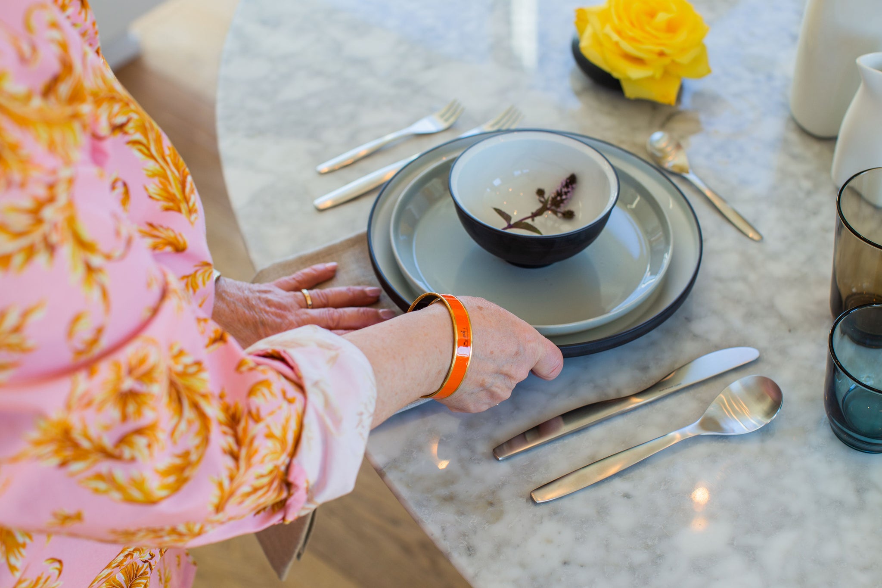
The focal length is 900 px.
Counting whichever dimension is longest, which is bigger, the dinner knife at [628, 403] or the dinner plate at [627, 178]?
The dinner plate.
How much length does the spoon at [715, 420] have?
Approx. 19.1 centimeters.
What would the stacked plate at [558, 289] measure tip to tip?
Approx. 26.9 centimeters.
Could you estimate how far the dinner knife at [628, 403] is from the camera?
Approx. 65.7 centimeters.
